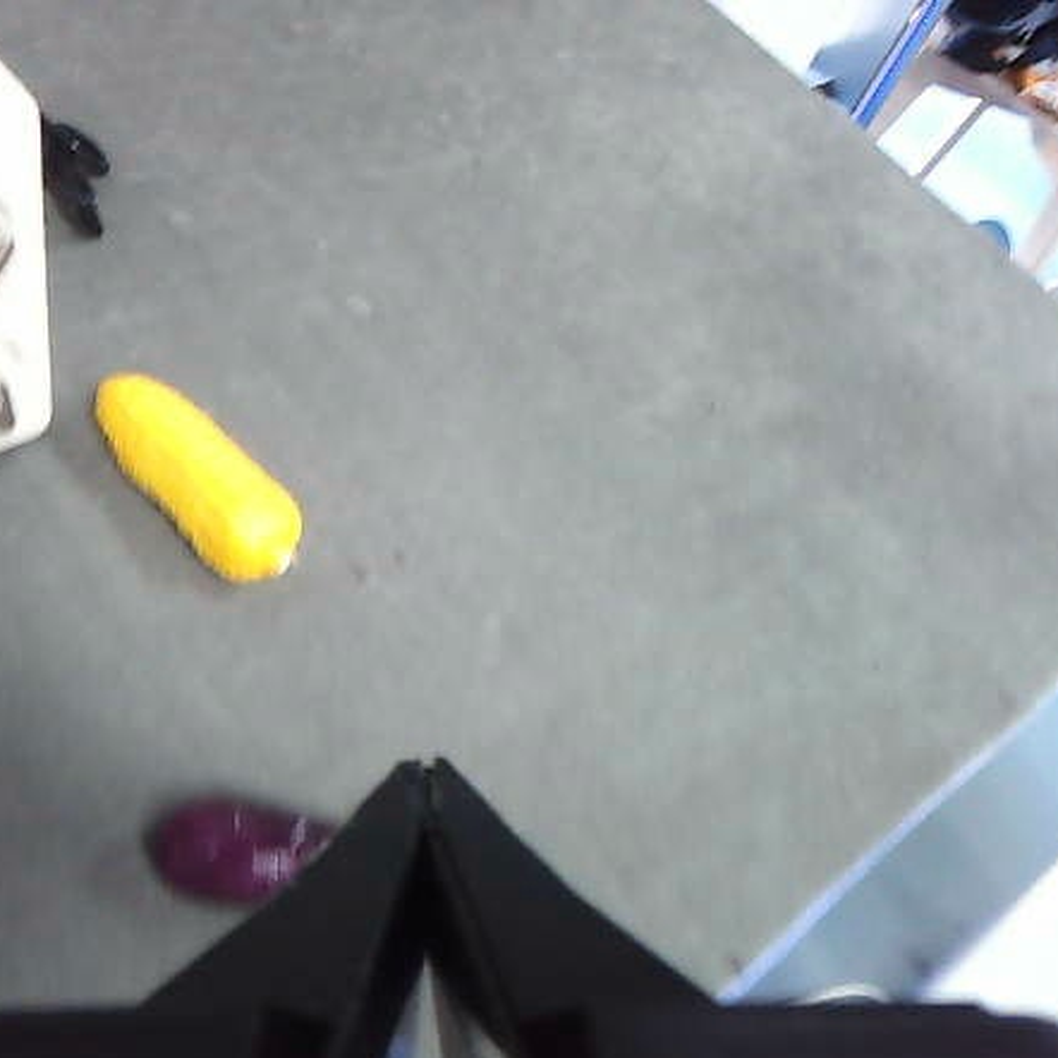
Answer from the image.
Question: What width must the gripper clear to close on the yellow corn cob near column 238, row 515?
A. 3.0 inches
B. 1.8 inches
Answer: B

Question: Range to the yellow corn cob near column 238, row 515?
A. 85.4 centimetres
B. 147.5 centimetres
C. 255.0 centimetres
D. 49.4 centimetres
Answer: D

